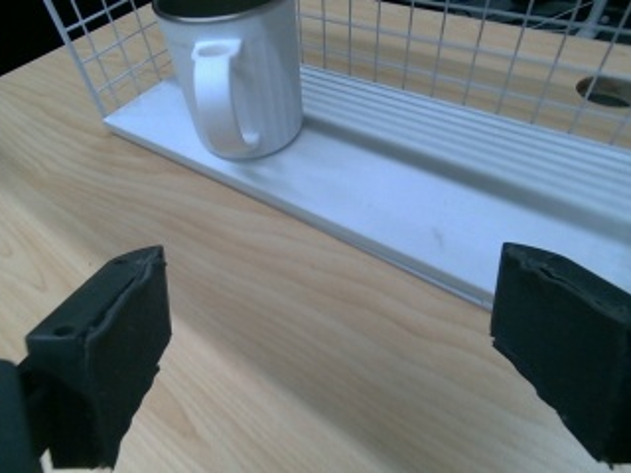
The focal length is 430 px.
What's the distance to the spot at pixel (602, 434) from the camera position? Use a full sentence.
The camera is separated from the spot at pixel (602, 434) by 6.9 centimeters.

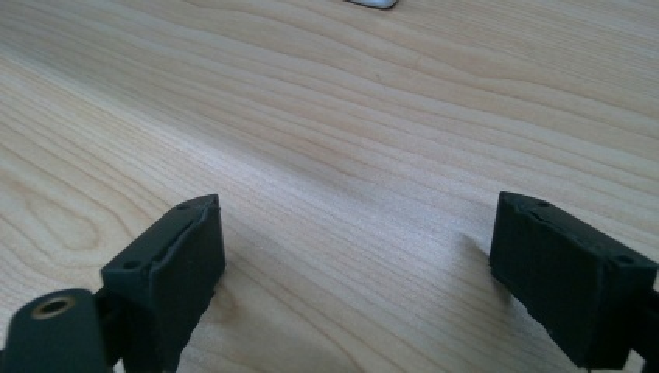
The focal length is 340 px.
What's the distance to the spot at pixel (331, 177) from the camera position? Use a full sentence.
The camera is separated from the spot at pixel (331, 177) by 11.7 centimeters.

